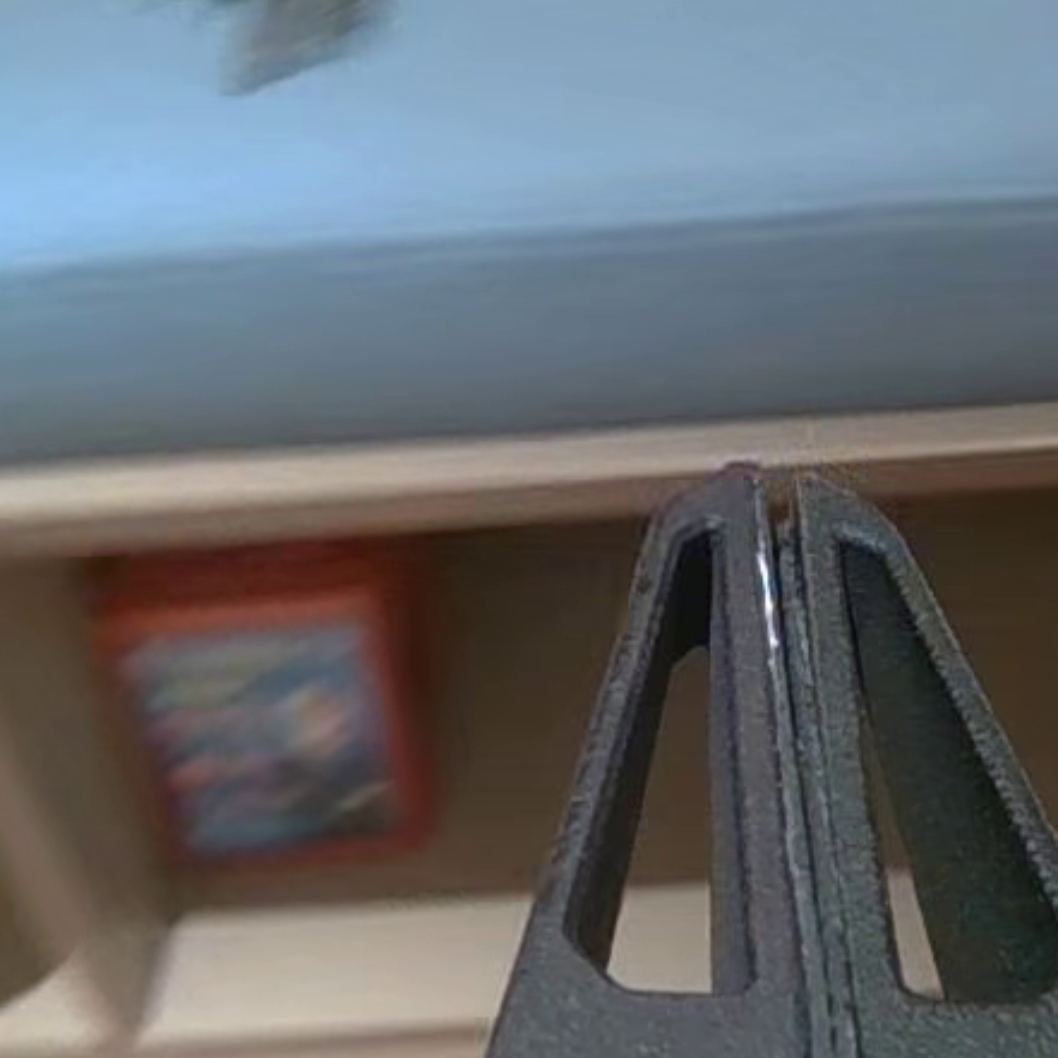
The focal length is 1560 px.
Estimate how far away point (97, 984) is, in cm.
74.0
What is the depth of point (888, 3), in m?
0.572
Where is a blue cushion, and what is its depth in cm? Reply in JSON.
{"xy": [826, 116], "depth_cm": 52.1}
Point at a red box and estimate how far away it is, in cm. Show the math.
Pixel: (260, 632)
Endpoints: (128, 719), (415, 693)
Size in the image = √((415 − 128)² + (719 − 693)²) = 288 px
True size ≈ 14.0 cm
Distance from the camera = focal length × true size ÷ size in the image = 1560 × 14.0 ÷ 288 = 75.8 cm
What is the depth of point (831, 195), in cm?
50.4
